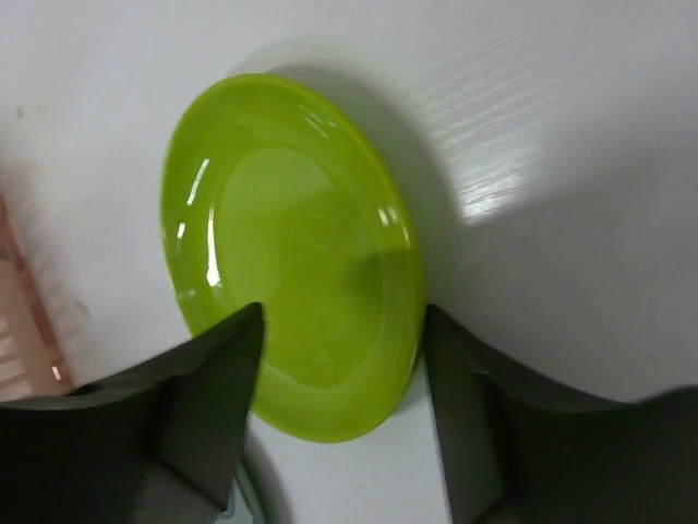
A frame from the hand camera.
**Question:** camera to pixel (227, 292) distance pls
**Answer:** 8 in.

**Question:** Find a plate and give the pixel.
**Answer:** (295, 252)

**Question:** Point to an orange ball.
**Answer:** Not visible.

